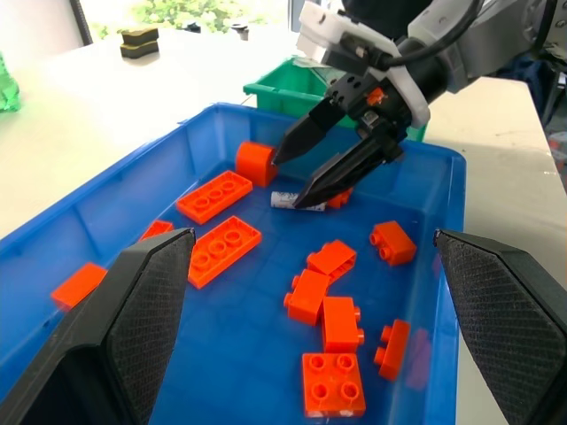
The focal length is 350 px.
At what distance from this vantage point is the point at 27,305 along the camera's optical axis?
20.0 centimetres

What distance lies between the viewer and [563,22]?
209mm

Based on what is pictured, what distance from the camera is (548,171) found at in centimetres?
38.4

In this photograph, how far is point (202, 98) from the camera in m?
0.506

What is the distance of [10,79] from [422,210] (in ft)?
1.779

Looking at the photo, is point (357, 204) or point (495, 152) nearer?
point (357, 204)

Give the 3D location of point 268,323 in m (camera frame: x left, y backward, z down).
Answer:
(0.009, -0.215, 0.067)

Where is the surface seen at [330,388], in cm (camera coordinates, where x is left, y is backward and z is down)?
(-2.4, -17.8, 8.9)

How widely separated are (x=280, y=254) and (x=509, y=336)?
196mm

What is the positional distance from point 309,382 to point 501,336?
0.128 m

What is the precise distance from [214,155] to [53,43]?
0.771 meters

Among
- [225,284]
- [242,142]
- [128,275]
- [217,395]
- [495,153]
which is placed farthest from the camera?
[495,153]

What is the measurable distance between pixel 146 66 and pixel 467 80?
0.568m

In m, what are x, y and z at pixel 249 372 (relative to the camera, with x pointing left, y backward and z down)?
(0.019, -0.193, 0.087)

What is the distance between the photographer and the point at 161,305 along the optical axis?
77 mm

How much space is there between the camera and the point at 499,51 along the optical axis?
0.221m

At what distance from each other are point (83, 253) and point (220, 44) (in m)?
0.639

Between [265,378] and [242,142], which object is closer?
[265,378]

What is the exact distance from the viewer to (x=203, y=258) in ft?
0.805

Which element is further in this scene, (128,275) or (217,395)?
(217,395)

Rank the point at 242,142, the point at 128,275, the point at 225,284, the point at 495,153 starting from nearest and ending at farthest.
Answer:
1. the point at 128,275
2. the point at 225,284
3. the point at 242,142
4. the point at 495,153

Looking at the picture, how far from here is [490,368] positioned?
7.6cm

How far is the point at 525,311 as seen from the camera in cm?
6.6
